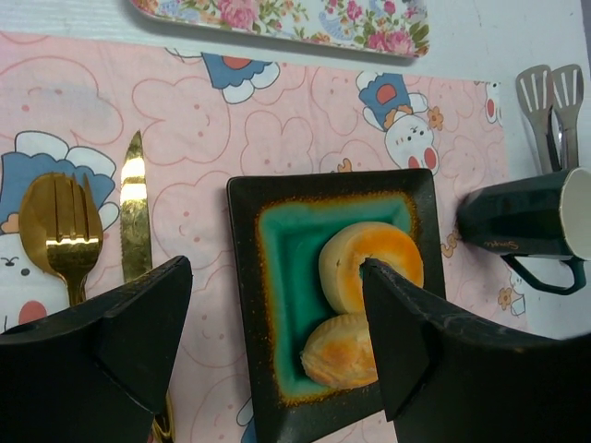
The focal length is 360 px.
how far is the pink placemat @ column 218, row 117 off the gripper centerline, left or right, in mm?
50 mm left, roughly.
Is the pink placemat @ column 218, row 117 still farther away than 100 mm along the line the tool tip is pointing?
Yes.
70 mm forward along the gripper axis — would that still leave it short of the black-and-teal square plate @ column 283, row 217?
Yes.
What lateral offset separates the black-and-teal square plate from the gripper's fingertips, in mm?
1 mm right, more or less.
